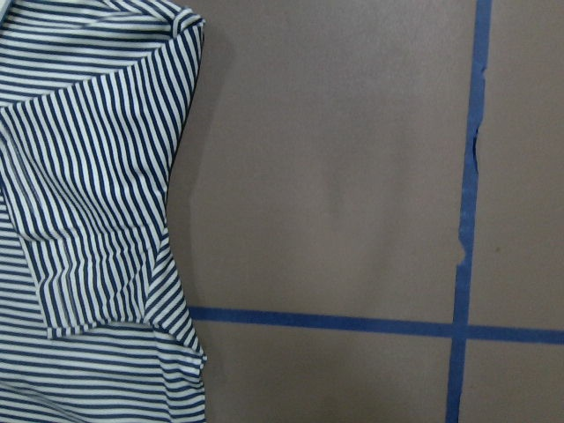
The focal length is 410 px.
Pixel column 214, row 245 lies at roughly 28.1cm from the camera.
The depth of pixel column 114, row 248 is 27.9cm.
The distance between the camera and pixel column 67, row 313 comes out to 27.9cm.
Taking depth into account, pixel column 99, row 226 and pixel column 48, row 20 are 14.7cm apart.
The camera is separated from pixel column 297, row 71 by 27.5cm.
The estimated depth of pixel column 48, row 20 from the camera is 28.1cm.
